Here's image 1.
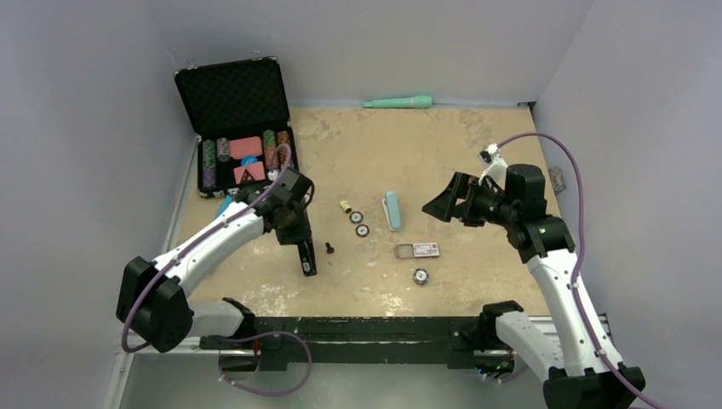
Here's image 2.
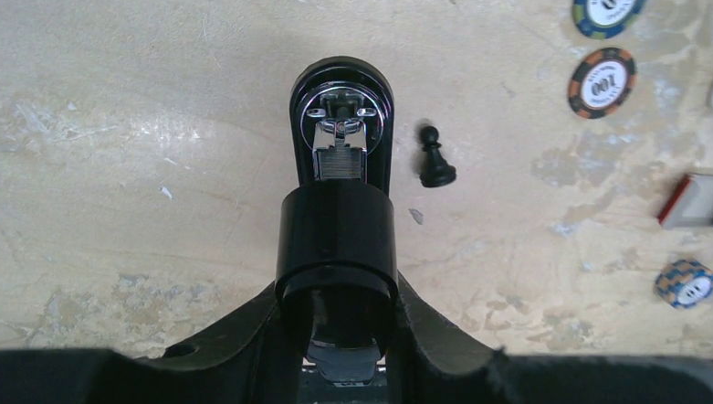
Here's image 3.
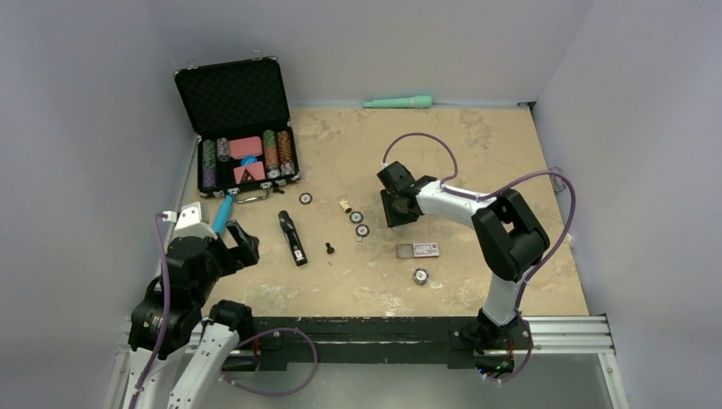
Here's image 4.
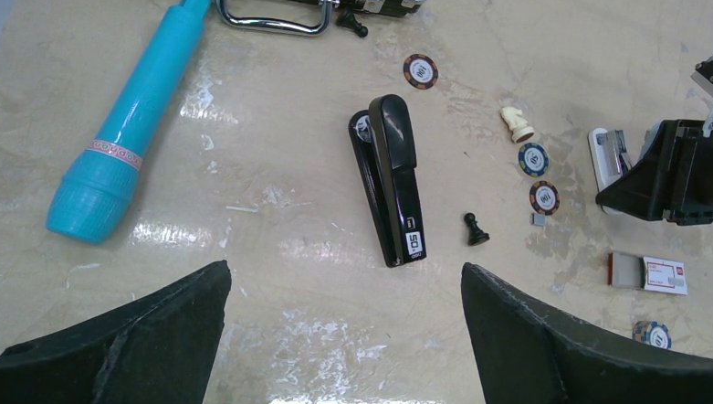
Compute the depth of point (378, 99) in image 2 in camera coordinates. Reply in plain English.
From the lens, point (378, 99) in image 2 is about 12.8 centimeters away.
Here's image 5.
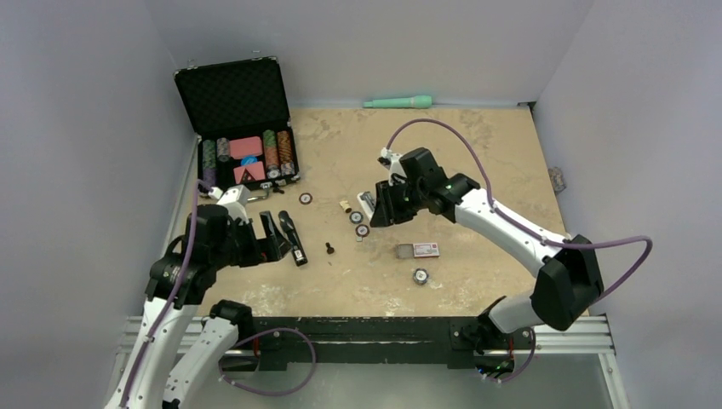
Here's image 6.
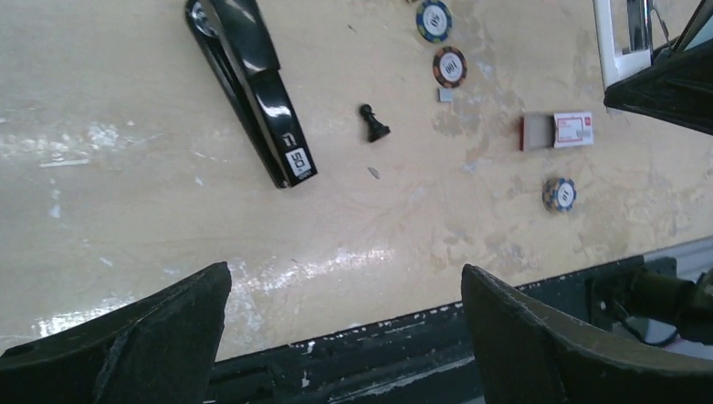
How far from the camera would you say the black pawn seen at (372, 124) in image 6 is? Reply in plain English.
Seen from the camera, the black pawn seen at (372, 124) in image 6 lies at a depth of 33.8 centimeters.
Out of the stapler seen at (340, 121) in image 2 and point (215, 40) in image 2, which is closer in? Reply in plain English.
Out of the stapler seen at (340, 121) in image 2 and point (215, 40) in image 2, closest to the camera is the stapler seen at (340, 121) in image 2.
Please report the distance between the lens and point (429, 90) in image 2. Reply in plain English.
Measured from the camera, point (429, 90) in image 2 is 21.0 centimeters away.
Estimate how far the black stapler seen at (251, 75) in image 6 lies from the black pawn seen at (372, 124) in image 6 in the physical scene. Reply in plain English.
Between the black pawn seen at (372, 124) in image 6 and the black stapler seen at (251, 75) in image 6, the distance is 12.1 centimeters.
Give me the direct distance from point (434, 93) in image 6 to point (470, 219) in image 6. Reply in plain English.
The 3D distance between point (434, 93) in image 6 and point (470, 219) in image 6 comes to 13.5 centimeters.
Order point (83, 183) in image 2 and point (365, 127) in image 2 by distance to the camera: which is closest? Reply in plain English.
Of point (83, 183) in image 2 and point (365, 127) in image 2, the one in front from the camera's view is point (365, 127) in image 2.
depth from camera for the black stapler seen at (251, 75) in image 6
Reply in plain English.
The camera sees the black stapler seen at (251, 75) in image 6 at a depth of 24.9 centimeters.
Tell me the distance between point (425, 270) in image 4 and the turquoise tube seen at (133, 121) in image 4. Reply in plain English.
The straight-line distance between point (425, 270) in image 4 and the turquoise tube seen at (133, 121) in image 4 is 27.9 centimeters.
